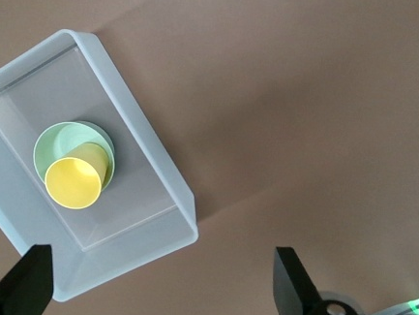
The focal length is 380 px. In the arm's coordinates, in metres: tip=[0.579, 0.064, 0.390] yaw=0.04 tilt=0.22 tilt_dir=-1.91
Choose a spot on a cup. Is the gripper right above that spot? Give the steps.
Cup: at (77, 180)
Where the gripper would land: (203, 74)
Gap right in the image ≈ -0.172 m
Gap up in the image ≈ -0.131 m
Image right, in the arm's axes = (cos(yaw), sin(yaw)) = (cos(0.04), sin(0.04)) = (0.999, 0.040)
Image up, in the arm's axes = (-sin(yaw), cos(yaw)) = (-0.040, 0.999)
Move = gap right × image right + gap up × image up = -0.172 × (0.999, 0.040) + (-0.131) × (-0.040, 0.999) = (-0.167, -0.138) m
Target = tip + move = (0.579, 0.064) + (-0.167, -0.138) = (0.412, -0.074) m
Distance to move = √((-0.167)² + (-0.138)²) = 0.217 m
Lined up (within 0.02 m)? 0.217 ≥ 0.02, so no
